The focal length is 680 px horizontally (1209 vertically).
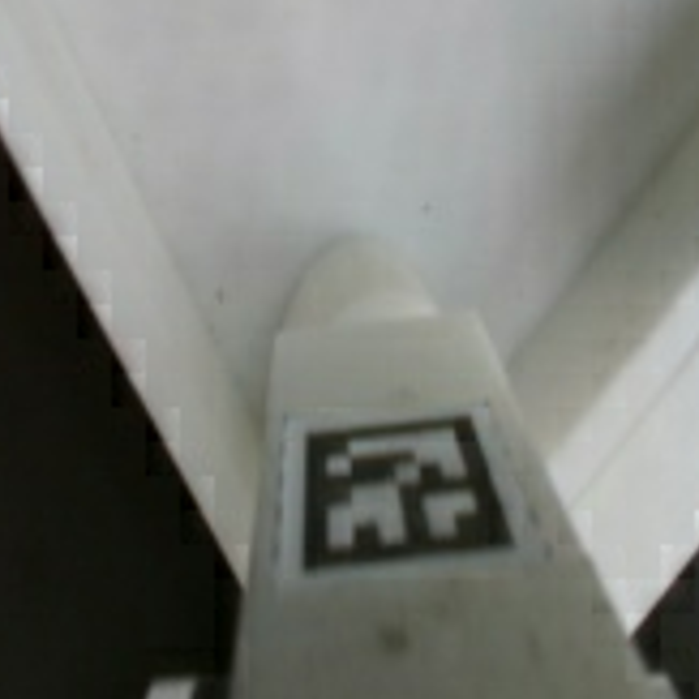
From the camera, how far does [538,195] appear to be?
0.137m

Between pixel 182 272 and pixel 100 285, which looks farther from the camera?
pixel 182 272

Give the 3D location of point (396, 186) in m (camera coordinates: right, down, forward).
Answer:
(0.009, -0.018, 0.131)

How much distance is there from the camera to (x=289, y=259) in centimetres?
13.0

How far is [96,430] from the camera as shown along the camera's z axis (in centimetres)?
13.0

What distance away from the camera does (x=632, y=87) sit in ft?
0.447

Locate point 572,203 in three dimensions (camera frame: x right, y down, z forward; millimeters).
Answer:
(46, -17, 138)

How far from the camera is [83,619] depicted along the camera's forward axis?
0.136m

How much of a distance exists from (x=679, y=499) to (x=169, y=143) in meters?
0.099

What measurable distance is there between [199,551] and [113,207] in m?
0.047

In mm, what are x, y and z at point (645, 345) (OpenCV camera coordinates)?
(51, 0, 117)

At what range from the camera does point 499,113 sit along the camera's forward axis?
0.133 m

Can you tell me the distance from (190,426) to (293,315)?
0.027 metres

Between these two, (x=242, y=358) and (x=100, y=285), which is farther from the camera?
(x=242, y=358)

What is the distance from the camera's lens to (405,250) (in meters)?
0.134

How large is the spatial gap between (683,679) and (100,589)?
0.136 m

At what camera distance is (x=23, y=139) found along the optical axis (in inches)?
3.73

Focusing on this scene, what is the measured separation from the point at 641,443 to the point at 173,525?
0.292 feet

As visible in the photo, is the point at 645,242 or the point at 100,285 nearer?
the point at 100,285

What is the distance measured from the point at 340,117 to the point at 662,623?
103 millimetres

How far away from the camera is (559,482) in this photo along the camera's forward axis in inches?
4.67
